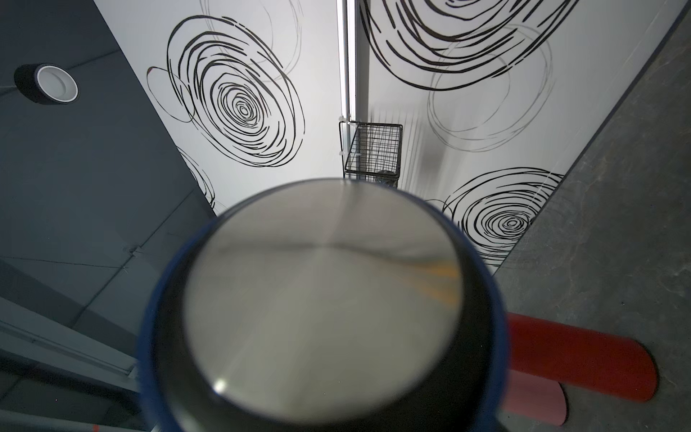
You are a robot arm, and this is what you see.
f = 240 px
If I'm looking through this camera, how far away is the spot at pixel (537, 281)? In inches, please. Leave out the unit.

19.1

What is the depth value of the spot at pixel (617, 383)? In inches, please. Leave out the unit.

10.6

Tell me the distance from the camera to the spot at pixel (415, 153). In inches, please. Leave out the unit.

21.2

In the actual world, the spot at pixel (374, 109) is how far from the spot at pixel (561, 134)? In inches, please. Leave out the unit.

13.5

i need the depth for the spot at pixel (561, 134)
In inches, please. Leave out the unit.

17.2

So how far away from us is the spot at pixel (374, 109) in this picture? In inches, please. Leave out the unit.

19.5

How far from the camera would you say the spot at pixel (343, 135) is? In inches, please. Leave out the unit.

20.1

